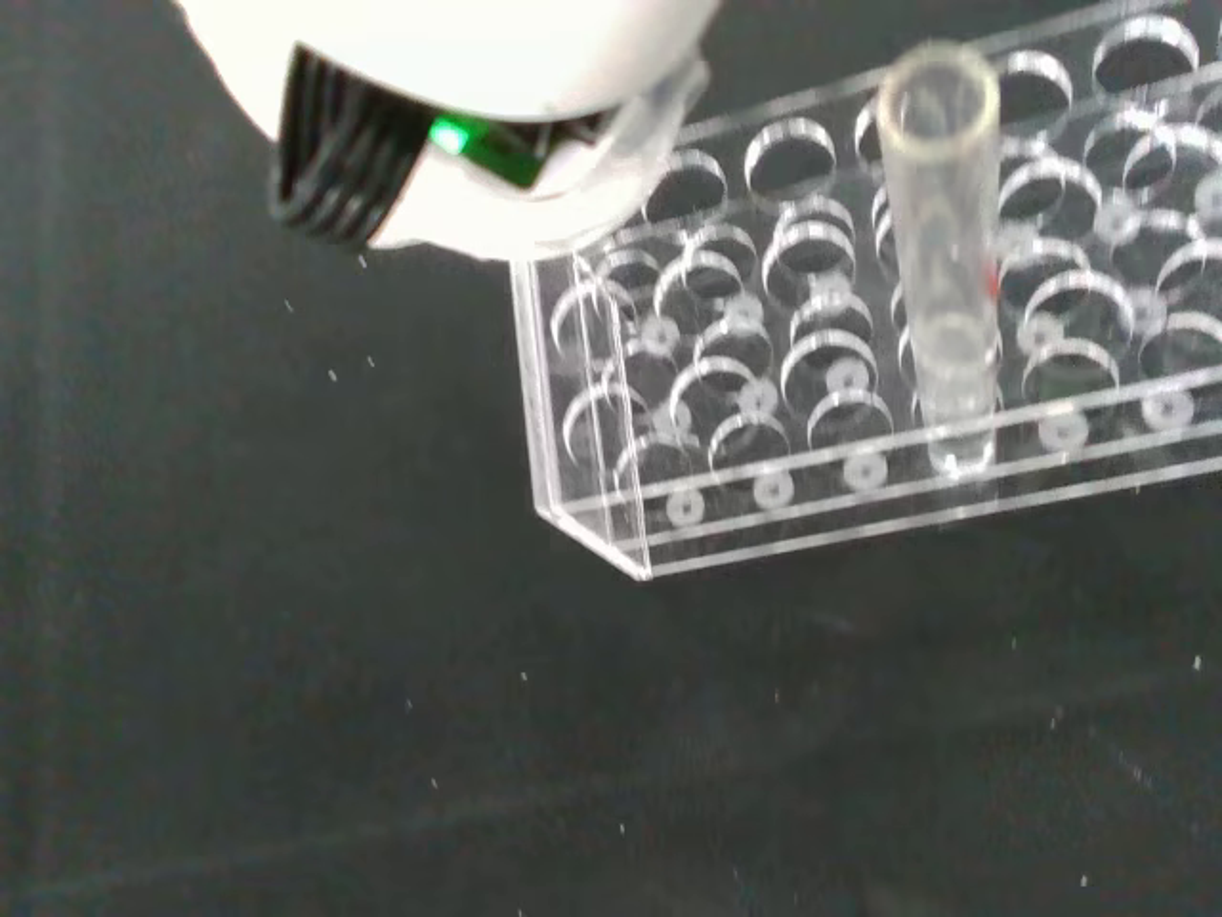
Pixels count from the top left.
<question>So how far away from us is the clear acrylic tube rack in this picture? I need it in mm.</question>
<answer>311 mm</answer>
